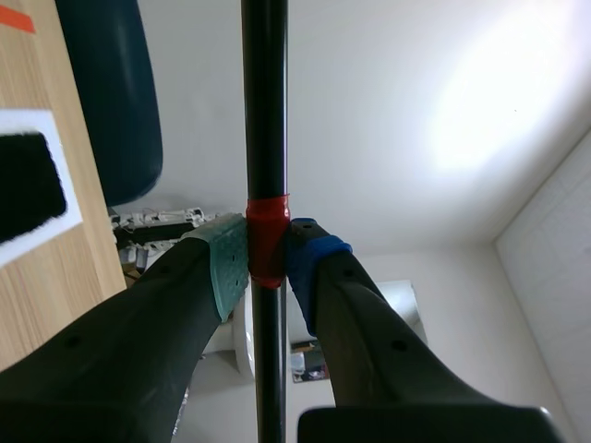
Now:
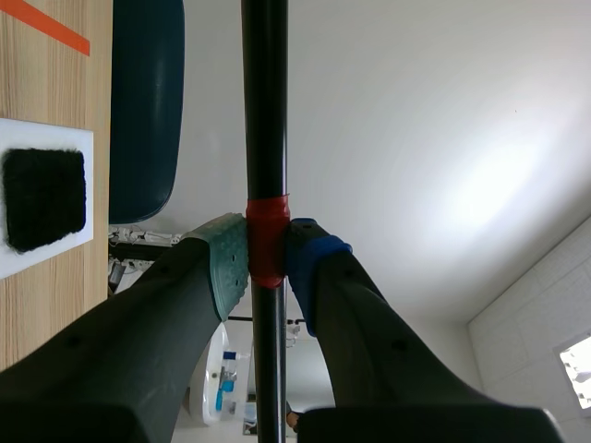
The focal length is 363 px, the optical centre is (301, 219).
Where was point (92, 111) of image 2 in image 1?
[55, 93]
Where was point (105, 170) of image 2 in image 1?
[88, 153]
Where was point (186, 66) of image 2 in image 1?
[155, 33]
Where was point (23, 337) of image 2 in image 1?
[45, 328]
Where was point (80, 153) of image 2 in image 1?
[41, 134]
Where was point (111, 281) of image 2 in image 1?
[137, 266]
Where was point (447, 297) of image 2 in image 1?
[469, 220]
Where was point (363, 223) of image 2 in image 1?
[371, 161]
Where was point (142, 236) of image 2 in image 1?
[156, 217]
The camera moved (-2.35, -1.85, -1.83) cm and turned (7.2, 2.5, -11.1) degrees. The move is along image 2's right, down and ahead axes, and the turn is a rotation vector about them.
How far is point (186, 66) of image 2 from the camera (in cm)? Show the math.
Same point in image 1: (155, 33)
Lens distortion: small
Without the rotation = (155, 33) rotated by (-7.2, -2.5, 11.1) degrees = (178, 60)
Disparity in x = 178 - 186 = -8 px, too small to triangulate
Depth: about 123.3 cm
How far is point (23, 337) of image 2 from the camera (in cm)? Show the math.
Same point in image 1: (45, 328)
Lens distortion: small
Without the rotation = (45, 328) rotated by (-7.2, -2.5, 11.1) degrees = (-12, 326)
Disparity in x = -12 - 23 = -35 px
Pixels from centre = -12 - 301 = -313 px
Depth = (focal length * move right - pixels from centre * move ahead) / disparity = (363 * (-2.35) - (-313) * (-1.83)) / (-35) = (-853.05 - 572.79) / (-35) = -1425.84 / (-35) = 40.7 cm
